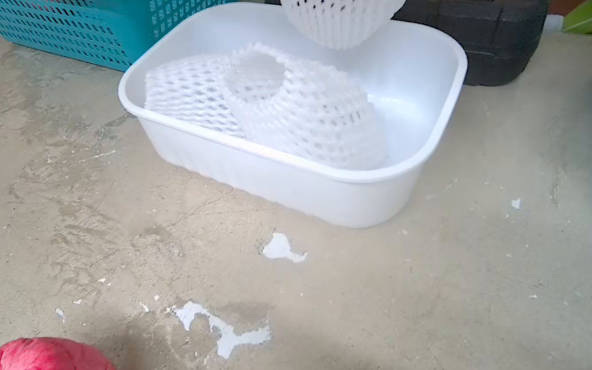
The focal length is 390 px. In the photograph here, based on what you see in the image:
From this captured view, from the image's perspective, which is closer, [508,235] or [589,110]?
[508,235]

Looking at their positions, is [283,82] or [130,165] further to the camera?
[130,165]

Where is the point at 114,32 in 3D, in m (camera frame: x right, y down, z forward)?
(-0.181, -0.140, 0.370)

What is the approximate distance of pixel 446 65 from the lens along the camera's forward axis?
298 mm

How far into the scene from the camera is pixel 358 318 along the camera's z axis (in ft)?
0.773

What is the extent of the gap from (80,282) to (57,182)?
0.367 feet

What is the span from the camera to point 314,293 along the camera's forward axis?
0.247 m

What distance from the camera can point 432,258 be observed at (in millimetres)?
260

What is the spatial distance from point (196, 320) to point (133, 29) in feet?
0.884

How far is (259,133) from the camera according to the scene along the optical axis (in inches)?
9.93

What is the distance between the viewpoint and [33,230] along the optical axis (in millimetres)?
293

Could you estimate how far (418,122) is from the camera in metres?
0.330

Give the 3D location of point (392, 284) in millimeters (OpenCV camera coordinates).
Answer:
(59, 58, 249)

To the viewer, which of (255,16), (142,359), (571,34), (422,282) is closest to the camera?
(142,359)

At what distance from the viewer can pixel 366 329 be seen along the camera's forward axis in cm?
23.1

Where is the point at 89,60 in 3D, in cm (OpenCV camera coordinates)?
(-24.3, -13.6, 43.6)

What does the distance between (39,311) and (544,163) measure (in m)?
0.373

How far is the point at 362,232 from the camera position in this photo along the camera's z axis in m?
0.275

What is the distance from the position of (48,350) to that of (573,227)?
312mm

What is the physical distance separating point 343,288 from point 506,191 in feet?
0.449

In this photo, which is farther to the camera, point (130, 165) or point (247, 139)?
point (130, 165)

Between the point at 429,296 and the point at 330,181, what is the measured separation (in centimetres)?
8.9

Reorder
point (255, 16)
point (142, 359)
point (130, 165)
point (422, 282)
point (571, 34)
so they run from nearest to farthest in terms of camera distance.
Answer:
point (142, 359)
point (422, 282)
point (130, 165)
point (255, 16)
point (571, 34)
